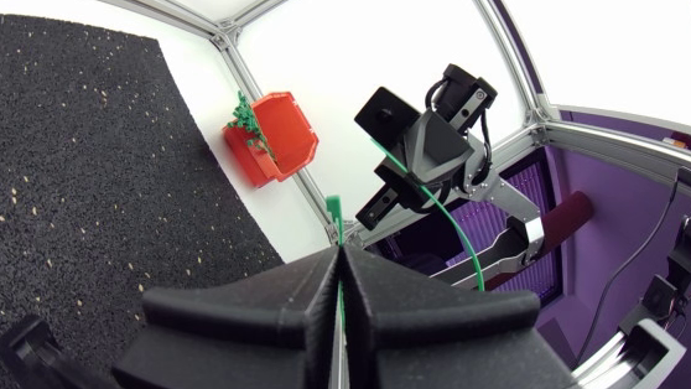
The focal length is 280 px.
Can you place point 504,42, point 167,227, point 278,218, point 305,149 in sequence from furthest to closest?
point 504,42 > point 305,149 > point 278,218 > point 167,227

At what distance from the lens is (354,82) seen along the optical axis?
0.731 meters

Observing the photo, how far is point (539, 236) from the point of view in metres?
0.419

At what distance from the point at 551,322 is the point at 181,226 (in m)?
3.735

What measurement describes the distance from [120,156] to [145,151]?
1.63 inches

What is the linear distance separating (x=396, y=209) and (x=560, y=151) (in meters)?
2.478

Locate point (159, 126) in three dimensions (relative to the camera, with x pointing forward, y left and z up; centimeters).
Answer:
(29.0, 23.4, 8.1)

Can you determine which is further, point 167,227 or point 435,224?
point 435,224

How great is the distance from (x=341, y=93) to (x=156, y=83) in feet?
1.694

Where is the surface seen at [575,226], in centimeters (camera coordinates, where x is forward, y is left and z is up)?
(206.2, -224.5, -35.3)

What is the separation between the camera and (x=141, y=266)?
0.623ft

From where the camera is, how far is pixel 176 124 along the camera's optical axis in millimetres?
329

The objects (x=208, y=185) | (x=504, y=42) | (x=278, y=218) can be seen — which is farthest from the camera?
(x=504, y=42)

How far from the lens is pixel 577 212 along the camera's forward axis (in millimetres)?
2049

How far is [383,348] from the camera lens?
0.122 feet

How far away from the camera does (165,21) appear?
40.5cm

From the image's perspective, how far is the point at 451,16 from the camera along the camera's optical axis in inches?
26.03

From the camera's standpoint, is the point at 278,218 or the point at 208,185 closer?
the point at 208,185

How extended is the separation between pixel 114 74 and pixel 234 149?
274 millimetres

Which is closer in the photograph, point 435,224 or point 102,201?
point 102,201

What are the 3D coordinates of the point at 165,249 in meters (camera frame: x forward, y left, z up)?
(0.228, 0.173, -0.056)

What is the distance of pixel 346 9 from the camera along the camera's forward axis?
25.94 inches

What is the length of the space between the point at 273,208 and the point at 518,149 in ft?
2.432
